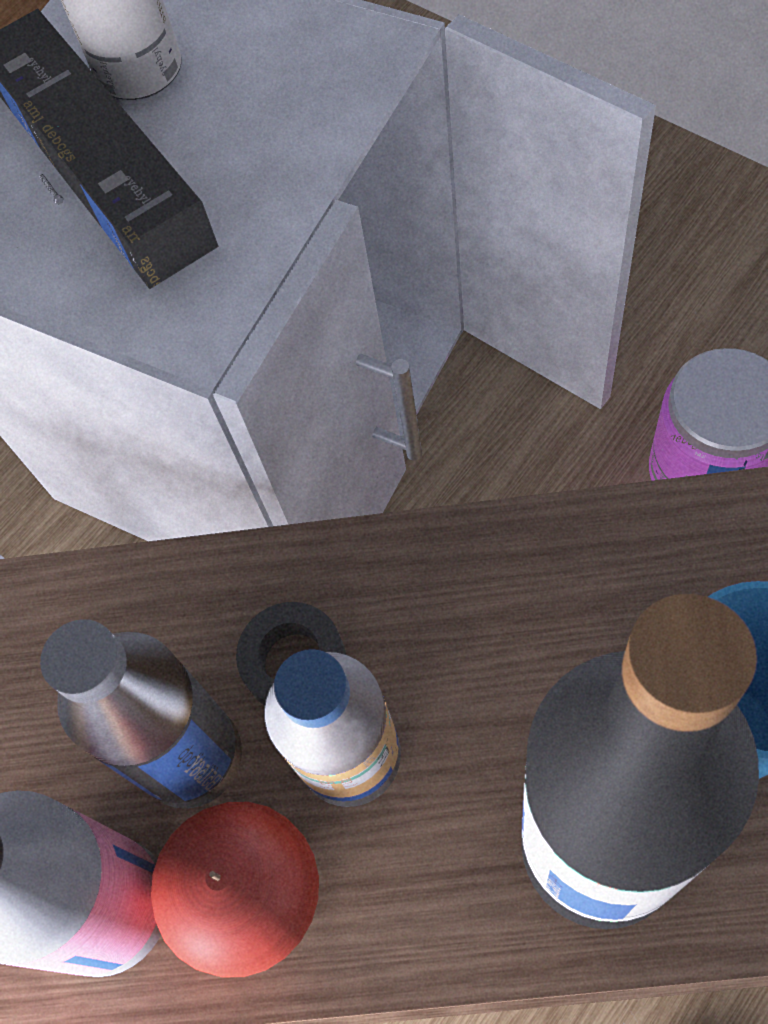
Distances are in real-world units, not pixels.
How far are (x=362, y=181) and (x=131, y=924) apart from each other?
544mm

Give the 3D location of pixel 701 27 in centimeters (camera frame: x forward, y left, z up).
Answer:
(221.5, -63.3, 96.6)

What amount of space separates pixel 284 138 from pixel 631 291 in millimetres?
408

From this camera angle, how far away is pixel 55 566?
633mm

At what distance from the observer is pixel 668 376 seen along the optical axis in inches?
35.50

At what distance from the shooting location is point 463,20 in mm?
657

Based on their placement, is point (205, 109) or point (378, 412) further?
point (378, 412)

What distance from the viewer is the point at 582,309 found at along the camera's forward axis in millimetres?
796

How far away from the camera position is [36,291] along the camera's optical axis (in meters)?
0.603

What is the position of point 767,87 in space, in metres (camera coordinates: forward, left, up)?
(2.132, -0.736, 0.814)

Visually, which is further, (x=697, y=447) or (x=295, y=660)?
(x=697, y=447)

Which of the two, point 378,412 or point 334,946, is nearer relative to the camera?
point 334,946

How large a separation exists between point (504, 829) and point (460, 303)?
1.584ft

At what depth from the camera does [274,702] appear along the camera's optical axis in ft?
1.582

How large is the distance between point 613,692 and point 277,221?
0.384m

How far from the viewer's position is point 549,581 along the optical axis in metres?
0.599

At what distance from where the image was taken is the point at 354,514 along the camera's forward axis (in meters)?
0.807

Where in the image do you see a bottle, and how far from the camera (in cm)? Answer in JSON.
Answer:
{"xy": [141, 713], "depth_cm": 45.3}
